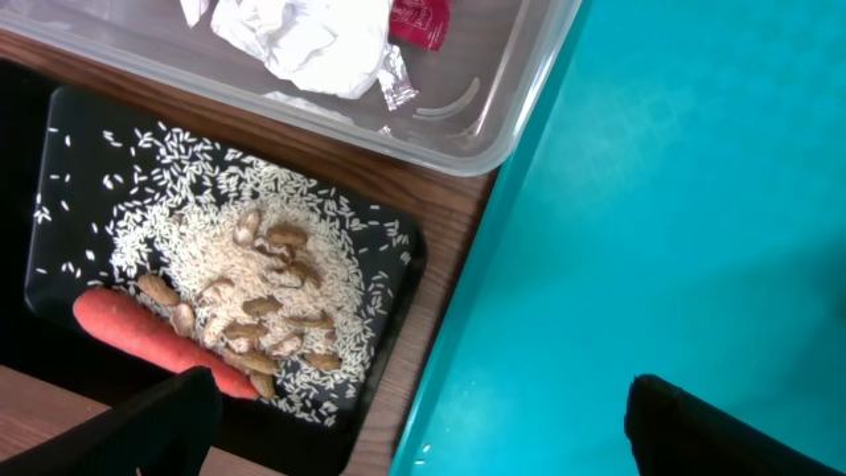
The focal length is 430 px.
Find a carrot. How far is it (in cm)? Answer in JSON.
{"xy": [113, 317], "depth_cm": 27.8}
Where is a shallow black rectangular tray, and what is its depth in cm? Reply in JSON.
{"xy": [48, 349], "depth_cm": 29.9}
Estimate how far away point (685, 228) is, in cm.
25.3
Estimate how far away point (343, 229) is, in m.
0.270
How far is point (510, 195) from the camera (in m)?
0.257
